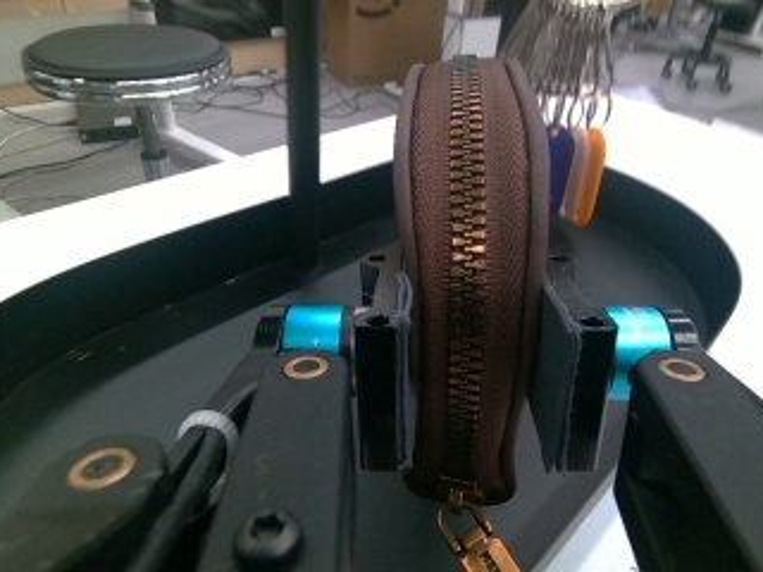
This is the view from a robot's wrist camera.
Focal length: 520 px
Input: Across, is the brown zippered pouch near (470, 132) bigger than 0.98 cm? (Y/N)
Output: Y.
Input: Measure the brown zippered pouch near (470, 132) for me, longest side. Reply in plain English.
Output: Probably 8.4 cm.
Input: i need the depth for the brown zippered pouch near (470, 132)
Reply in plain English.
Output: I'd say 8.5 cm.
